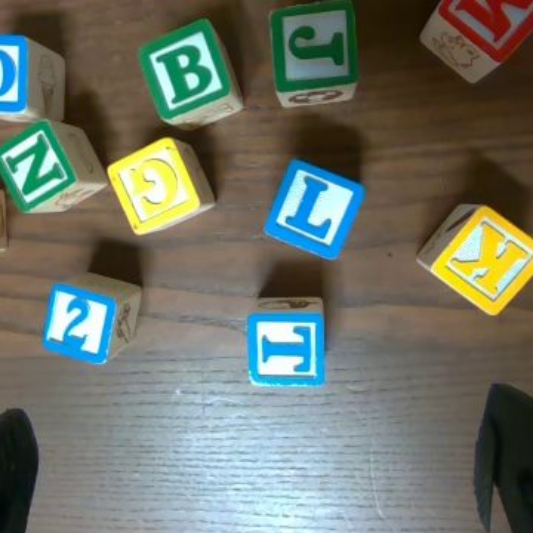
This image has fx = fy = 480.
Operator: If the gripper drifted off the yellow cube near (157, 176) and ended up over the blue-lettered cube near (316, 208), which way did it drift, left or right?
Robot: right
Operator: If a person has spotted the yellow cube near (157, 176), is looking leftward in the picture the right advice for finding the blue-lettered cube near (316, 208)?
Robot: no
